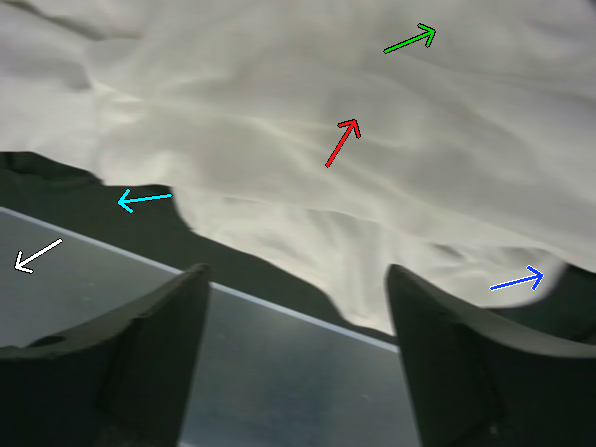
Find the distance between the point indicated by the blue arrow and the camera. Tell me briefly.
198 millimetres.
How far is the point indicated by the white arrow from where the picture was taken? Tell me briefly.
324 millimetres or so.
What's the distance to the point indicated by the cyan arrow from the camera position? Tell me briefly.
Estimated at 253 millimetres.
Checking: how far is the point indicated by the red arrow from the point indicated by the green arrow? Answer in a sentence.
The distance is about 53 millimetres.
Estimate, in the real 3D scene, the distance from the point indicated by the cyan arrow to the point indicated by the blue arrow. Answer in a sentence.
It's about 268 millimetres.
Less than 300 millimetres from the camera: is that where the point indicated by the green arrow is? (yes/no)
Yes
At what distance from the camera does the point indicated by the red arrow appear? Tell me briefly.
Looks like 190 millimetres.
